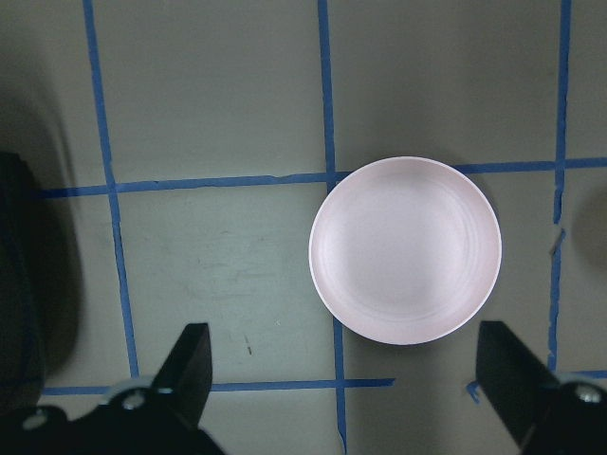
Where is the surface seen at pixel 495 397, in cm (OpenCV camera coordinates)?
(5.4, 5.1, 13.1)

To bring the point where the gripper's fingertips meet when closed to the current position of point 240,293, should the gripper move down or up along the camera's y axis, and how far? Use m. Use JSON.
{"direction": "down", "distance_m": 0.037}

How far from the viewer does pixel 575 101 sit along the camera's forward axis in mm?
454

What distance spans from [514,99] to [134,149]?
1.320ft

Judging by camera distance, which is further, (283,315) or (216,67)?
(283,315)

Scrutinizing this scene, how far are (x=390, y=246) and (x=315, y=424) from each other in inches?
9.04

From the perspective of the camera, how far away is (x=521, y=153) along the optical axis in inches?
18.27

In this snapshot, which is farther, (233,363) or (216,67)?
(233,363)

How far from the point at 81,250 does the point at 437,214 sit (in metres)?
0.394

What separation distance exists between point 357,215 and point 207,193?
0.164m

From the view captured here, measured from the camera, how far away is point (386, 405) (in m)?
0.515

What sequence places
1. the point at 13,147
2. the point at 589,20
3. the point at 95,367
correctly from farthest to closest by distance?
1. the point at 95,367
2. the point at 13,147
3. the point at 589,20

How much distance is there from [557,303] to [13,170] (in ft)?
1.978

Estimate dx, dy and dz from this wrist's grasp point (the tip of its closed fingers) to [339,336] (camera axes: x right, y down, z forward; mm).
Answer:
(20, 86, 343)

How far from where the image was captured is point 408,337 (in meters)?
0.478

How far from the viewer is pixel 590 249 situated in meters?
0.479

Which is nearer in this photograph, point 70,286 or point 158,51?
point 158,51

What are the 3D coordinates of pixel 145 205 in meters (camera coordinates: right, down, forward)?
(-0.181, -0.023, 0.485)

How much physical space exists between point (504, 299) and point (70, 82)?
0.521 metres

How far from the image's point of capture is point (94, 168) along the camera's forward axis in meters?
0.480

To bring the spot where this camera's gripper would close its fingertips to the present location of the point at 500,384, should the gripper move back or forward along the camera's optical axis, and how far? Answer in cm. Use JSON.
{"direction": "back", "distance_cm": 3.2}

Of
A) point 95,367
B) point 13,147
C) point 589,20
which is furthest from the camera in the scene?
point 95,367

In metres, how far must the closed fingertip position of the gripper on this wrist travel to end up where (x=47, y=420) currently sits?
0.094

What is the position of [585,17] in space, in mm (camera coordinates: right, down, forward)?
(274, -208, 441)

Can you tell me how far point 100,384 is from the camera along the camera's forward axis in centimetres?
52.2

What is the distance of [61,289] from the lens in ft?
1.654

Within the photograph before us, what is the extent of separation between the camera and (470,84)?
0.454m
